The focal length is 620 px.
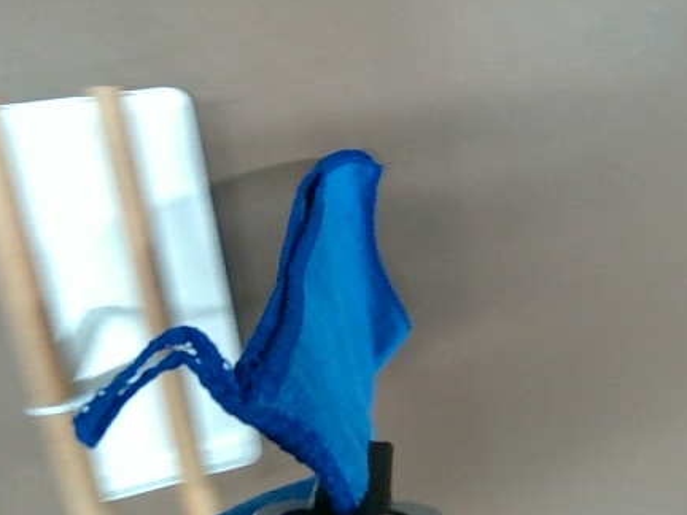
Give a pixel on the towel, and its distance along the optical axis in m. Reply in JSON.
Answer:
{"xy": [336, 325], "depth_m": 0.173}

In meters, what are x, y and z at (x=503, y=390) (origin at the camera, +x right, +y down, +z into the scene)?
(0.121, 0.100, 0.455)

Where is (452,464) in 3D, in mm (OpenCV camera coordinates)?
(82, 157, 457)

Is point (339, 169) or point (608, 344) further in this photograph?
point (608, 344)

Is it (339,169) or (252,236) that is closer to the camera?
(339,169)

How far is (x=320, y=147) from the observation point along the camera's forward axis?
0.393 m

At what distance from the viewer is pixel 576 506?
49.1 centimetres

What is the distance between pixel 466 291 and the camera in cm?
43.4

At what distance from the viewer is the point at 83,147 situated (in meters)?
0.356

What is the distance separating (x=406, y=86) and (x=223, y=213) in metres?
0.142

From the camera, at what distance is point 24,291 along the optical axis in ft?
0.901

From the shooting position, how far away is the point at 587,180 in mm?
439

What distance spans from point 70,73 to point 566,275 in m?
0.351

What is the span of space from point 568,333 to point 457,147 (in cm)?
17.0

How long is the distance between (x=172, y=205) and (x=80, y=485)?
161mm

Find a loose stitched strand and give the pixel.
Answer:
(132, 385)

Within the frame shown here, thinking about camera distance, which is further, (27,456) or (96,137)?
(27,456)

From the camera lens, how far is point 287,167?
0.390 meters

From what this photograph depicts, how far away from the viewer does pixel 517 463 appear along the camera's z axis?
0.470 meters
